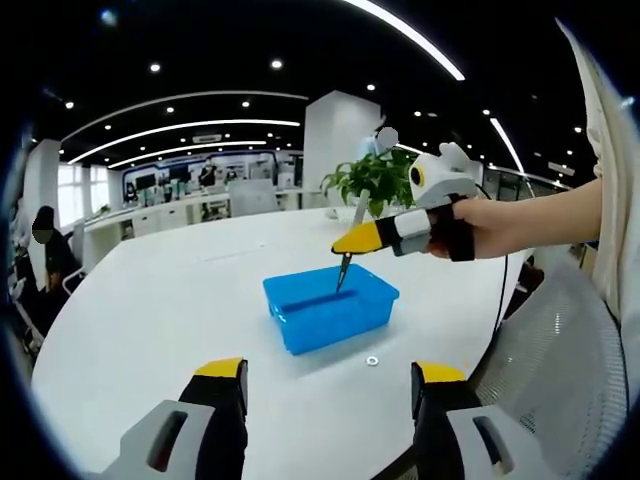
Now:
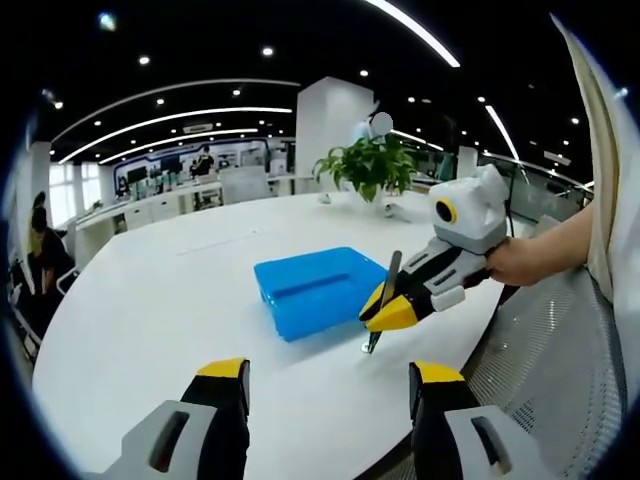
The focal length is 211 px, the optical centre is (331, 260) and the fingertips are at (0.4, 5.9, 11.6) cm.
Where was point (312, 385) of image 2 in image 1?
[318, 397]
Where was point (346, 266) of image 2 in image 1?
[353, 282]
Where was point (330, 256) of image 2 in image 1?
[338, 272]
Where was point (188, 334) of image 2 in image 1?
[195, 344]
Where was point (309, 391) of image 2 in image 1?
[315, 403]
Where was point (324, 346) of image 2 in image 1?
[331, 360]
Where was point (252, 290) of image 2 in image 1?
[260, 304]
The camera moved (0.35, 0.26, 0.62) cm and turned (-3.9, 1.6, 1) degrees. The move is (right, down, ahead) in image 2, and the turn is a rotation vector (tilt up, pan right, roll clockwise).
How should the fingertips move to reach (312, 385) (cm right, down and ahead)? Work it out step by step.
Match in image 1: (318, 397)
Lens distortion: too large to triangulate
Depth ~ 18.4 cm
Right of the camera ~ -1.9 cm
Down from the camera ~ 12.5 cm
From the fingertips = (right, down, depth) - fingertips = (-1.9, 12.5, 18.4) - (0.4, 5.9, 11.6) = (-2.3, 6.6, 6.8) cm
If I closed now, would that point be between the fingertips? no
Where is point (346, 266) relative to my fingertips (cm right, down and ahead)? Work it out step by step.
Match in image 1: (353, 282)
Lens distortion: small
With the camera's turn undone = (353, 282) rotated by (3.9, -1.6, -1) degrees = (347, 267)
Shift in x = 347 - 346 = 1 px, too small to triangulate
Depth ~ 36.9 cm
Right of the camera = (x - centre x) * depth / focal length = (346 - 331) * 36.9 / 211 = 2.6 cm
Down from the camera = (y - centre y) * depth / focal length = (266 - 260) * 36.9 / 211 = 1.0 cm
From the fingertips = (right, down, depth) - fingertips = (2.6, 1.0, 36.9) - (0.4, 5.9, 11.6) = (2.2, -4.9, 25.3) cm
If I closed now, would that point be between the fingertips? no
